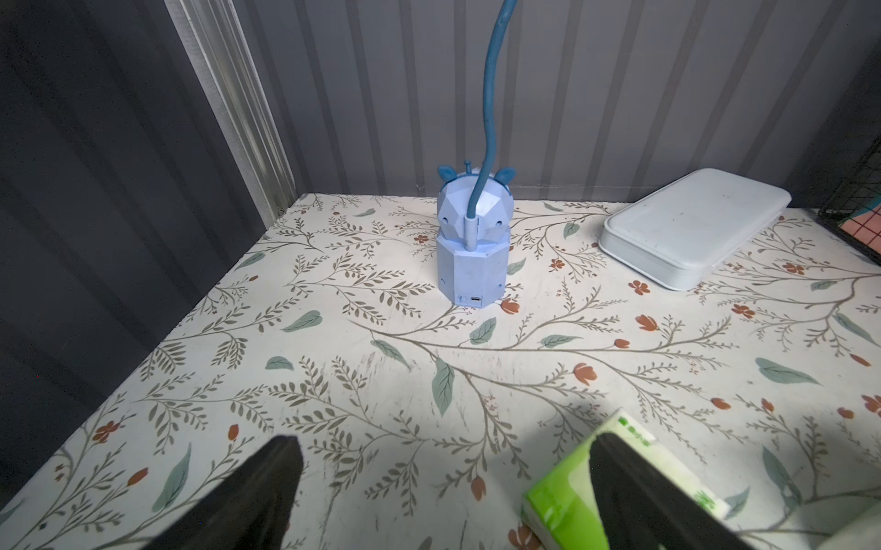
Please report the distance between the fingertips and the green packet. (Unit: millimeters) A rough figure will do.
roughly 82 millimetres
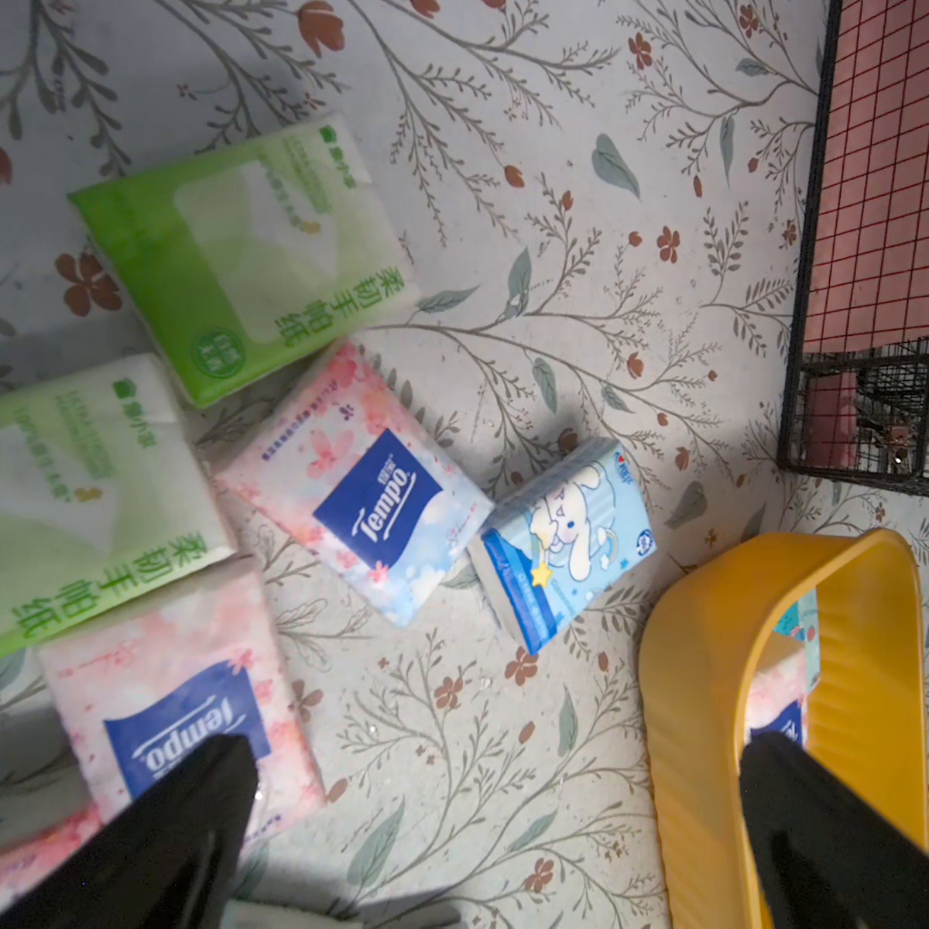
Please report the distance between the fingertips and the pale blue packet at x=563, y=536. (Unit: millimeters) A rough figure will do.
roughly 110 millimetres
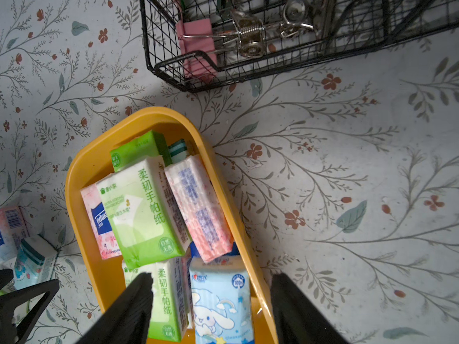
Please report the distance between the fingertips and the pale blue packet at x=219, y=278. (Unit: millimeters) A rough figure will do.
roughly 78 millimetres
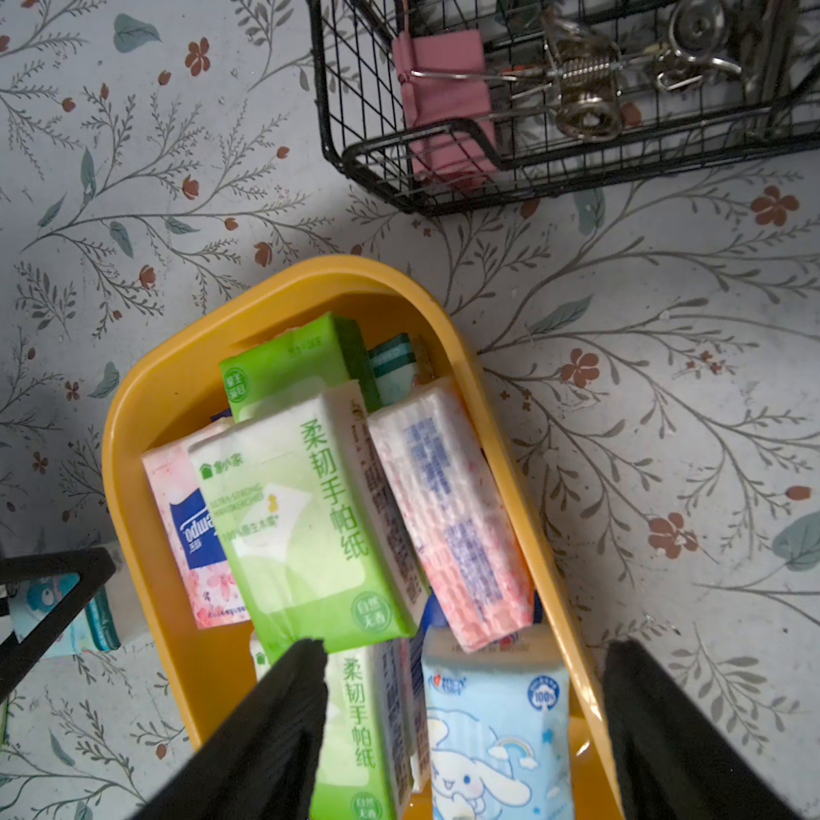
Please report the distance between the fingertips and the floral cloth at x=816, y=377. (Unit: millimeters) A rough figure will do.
roughly 170 millimetres
